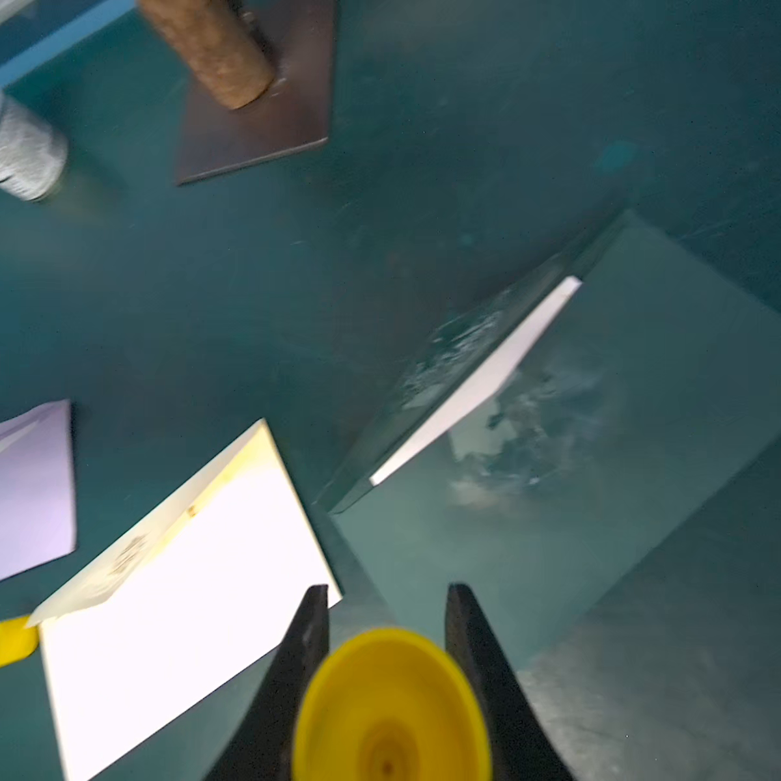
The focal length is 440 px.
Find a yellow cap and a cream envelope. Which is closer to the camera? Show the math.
Yellow cap: pixel (6, 641), depth ≈ 30.4 cm
Cream envelope: pixel (180, 606), depth ≈ 27.6 cm
Depths: 27.6 < 30.4
Closer: cream envelope
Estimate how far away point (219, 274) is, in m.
0.327
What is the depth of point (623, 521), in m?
0.200
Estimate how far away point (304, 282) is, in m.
0.296
